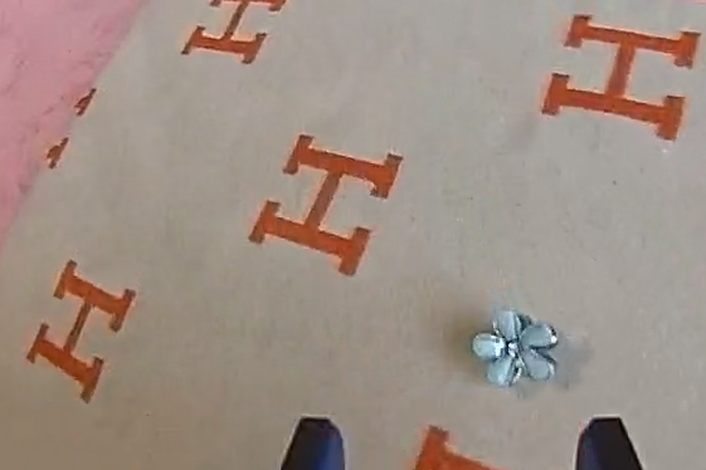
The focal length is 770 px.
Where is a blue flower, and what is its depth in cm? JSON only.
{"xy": [515, 351], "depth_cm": 19.8}
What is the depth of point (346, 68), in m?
0.282
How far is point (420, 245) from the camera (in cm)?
23.5
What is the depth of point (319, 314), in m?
0.236
